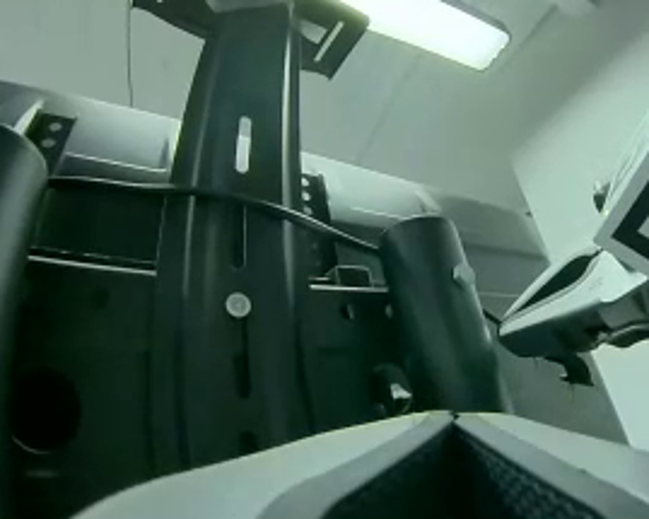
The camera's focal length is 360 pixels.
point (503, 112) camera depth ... 155 cm.
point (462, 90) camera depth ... 167 cm.
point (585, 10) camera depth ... 103 cm.
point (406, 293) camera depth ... 19 cm.
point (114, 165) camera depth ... 28 cm.
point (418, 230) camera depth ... 19 cm.
